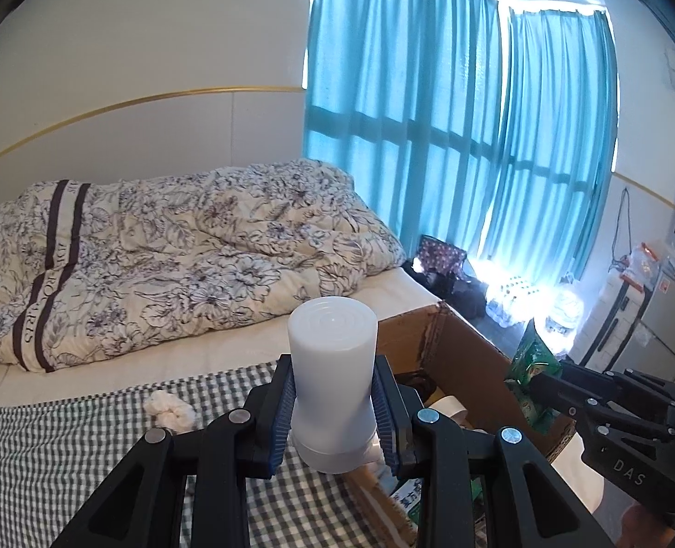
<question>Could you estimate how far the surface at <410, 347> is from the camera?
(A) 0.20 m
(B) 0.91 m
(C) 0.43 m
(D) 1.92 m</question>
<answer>C</answer>
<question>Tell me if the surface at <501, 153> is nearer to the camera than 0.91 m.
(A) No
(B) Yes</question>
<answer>A</answer>
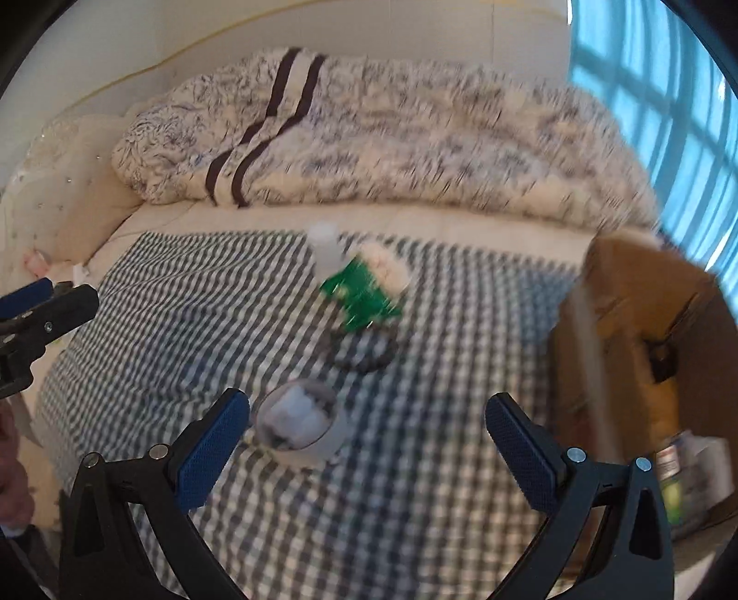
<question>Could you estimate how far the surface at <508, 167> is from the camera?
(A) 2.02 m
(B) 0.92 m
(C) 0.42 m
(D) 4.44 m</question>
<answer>C</answer>
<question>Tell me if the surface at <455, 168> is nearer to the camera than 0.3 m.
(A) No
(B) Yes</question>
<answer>A</answer>
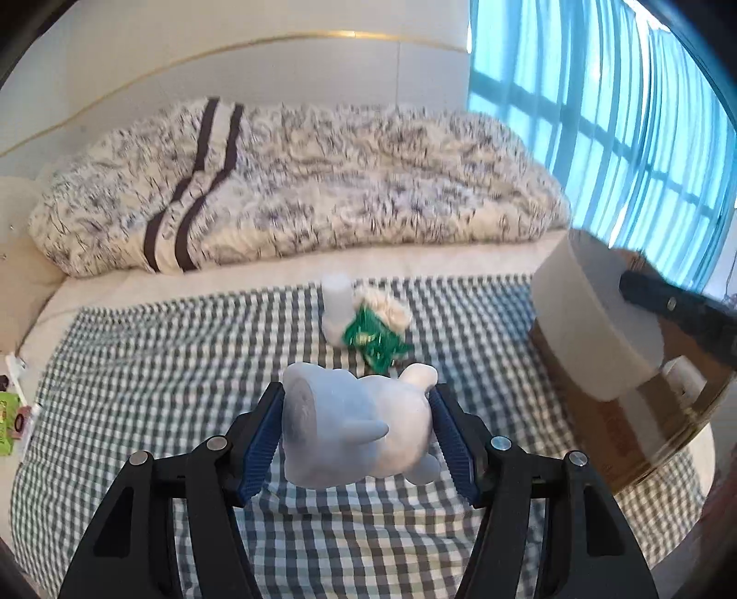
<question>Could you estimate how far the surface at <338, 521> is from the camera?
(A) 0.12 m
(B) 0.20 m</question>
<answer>B</answer>
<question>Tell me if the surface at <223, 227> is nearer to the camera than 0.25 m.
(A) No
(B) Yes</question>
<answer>A</answer>
